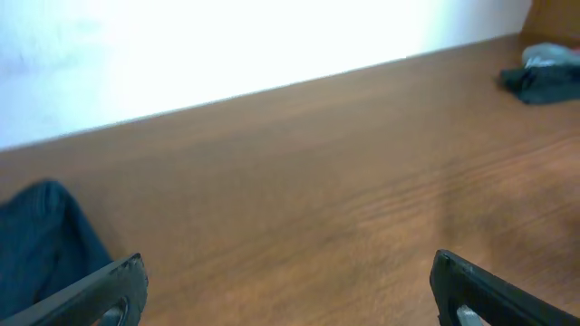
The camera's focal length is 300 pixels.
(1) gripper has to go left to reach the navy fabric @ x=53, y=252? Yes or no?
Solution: yes
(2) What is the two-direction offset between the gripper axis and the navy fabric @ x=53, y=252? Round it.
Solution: The gripper should go 9 inches left and 5 inches down.
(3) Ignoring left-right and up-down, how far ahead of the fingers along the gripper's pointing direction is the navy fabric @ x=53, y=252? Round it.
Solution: Something like 5 inches.
